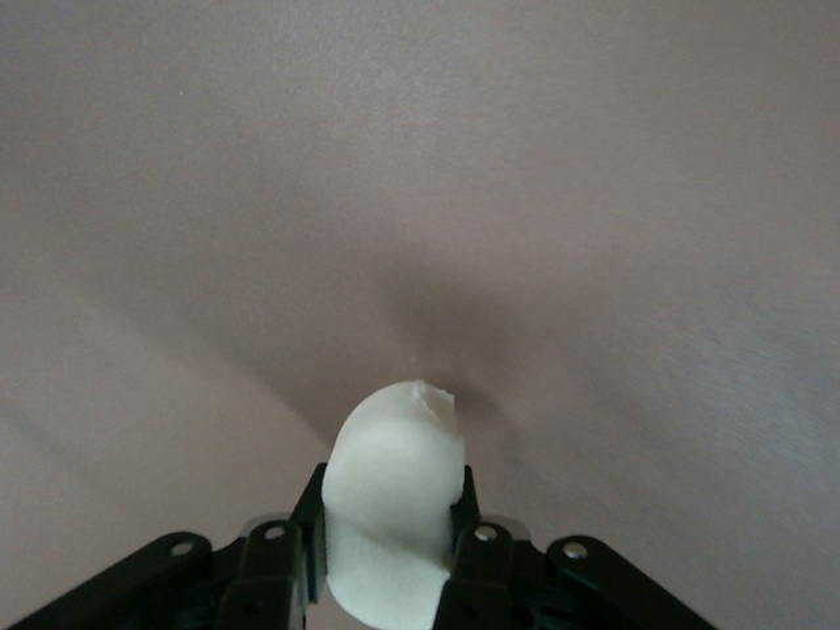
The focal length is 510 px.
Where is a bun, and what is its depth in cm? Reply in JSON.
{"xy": [393, 460], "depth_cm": 12.9}
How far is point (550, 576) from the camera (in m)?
0.11
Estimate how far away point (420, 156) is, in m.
0.16
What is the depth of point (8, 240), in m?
0.20
